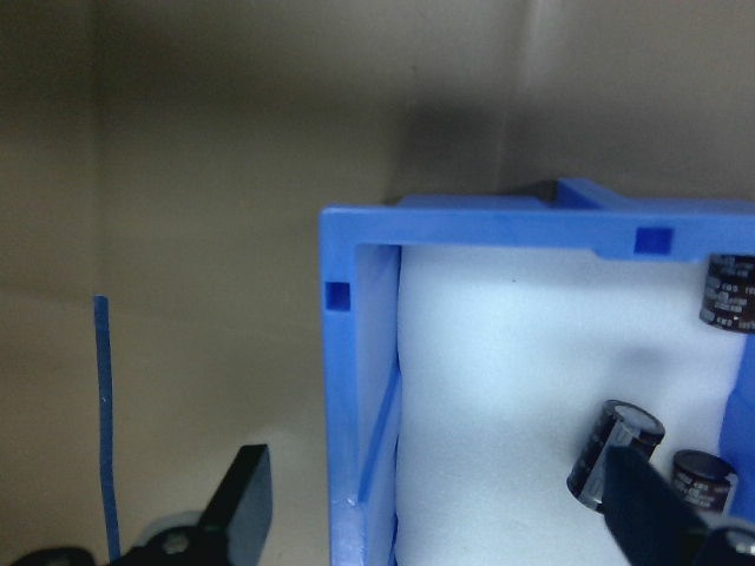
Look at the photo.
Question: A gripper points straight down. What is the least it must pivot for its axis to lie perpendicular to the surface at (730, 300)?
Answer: 41°

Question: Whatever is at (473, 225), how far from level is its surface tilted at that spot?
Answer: 6°

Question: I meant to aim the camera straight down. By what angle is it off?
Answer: 17°

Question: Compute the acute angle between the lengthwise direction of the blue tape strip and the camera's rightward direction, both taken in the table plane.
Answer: 85°

